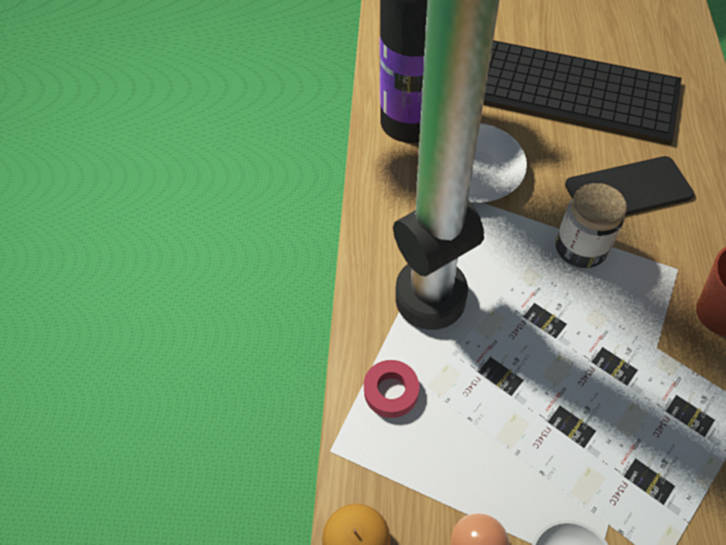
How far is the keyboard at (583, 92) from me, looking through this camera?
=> around 1.02 metres
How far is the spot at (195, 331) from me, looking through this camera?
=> around 1.90 metres
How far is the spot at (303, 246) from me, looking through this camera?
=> around 2.04 metres
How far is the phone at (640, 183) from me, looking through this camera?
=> around 0.94 metres
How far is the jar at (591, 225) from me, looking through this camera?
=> around 0.80 metres
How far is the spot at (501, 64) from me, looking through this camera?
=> around 1.05 metres
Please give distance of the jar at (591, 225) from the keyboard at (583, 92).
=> around 0.30 metres
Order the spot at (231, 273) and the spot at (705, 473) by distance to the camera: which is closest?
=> the spot at (705, 473)
